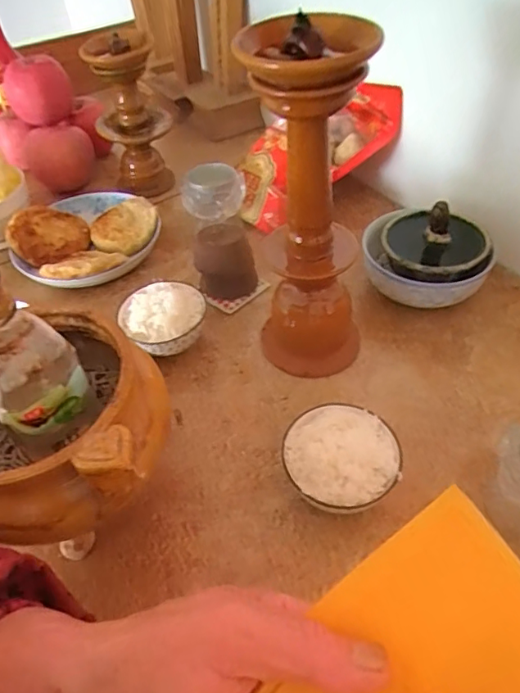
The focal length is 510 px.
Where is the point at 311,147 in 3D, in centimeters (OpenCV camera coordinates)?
(3.6, -13.8, 35.5)

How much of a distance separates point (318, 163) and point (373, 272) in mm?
174

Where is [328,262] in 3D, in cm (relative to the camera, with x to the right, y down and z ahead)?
(5.7, -6.9, 42.6)

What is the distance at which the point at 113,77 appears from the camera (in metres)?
0.609

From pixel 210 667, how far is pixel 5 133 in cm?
72.9

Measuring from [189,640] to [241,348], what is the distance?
0.348m

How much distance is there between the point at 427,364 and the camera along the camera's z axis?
482 mm

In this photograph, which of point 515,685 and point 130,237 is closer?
point 515,685

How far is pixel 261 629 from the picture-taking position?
177 mm

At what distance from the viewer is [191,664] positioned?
0.169 metres

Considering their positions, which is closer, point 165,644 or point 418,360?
point 165,644

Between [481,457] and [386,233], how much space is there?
23.7 centimetres

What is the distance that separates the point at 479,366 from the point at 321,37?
31.0cm

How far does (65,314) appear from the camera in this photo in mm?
355

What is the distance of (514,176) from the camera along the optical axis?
1.693 feet

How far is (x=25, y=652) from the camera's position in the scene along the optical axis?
0.630ft

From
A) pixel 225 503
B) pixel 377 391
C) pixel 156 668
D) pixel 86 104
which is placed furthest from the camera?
pixel 86 104

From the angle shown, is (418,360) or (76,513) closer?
(76,513)

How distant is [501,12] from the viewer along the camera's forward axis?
0.417 m

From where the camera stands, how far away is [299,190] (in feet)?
1.263

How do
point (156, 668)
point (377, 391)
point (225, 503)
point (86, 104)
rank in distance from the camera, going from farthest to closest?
1. point (86, 104)
2. point (377, 391)
3. point (225, 503)
4. point (156, 668)

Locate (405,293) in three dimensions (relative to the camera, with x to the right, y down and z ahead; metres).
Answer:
(0.139, -0.050, 0.493)

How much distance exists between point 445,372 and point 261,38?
314 mm
